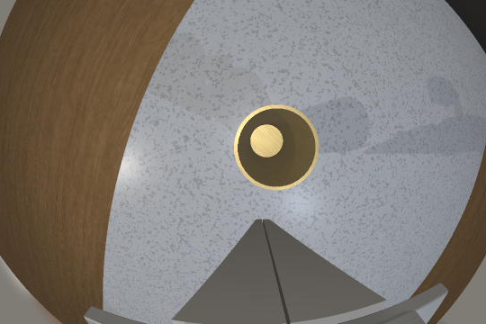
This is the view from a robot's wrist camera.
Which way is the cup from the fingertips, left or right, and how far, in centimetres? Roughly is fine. 3 centimetres to the right
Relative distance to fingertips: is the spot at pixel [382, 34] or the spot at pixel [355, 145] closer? the spot at pixel [355, 145]
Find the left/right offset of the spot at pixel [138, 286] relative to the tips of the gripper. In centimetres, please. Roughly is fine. 23 centimetres to the left
